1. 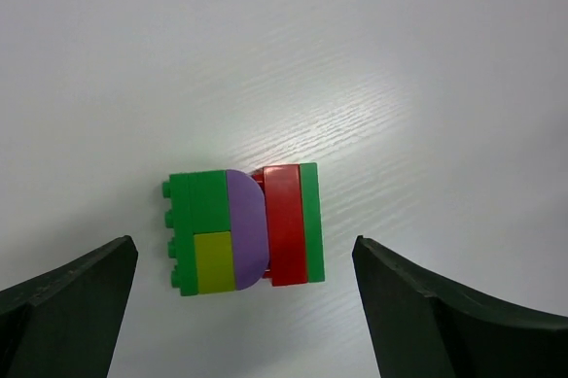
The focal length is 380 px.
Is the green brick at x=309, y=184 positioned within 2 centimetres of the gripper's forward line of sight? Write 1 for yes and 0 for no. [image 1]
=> 0
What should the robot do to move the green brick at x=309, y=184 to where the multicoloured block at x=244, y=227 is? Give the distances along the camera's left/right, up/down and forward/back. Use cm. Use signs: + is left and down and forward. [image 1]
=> (3.4, 2.3, -0.3)
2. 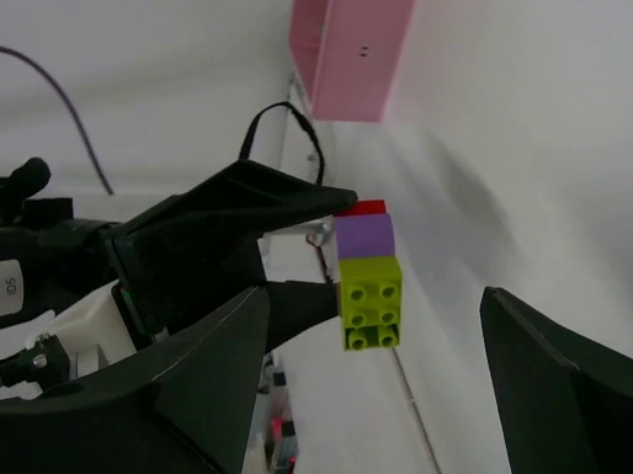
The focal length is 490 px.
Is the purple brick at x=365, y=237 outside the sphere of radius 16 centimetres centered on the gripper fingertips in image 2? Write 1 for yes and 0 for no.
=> 0
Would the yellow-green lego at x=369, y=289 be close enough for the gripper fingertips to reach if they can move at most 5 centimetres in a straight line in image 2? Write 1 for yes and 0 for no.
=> 0
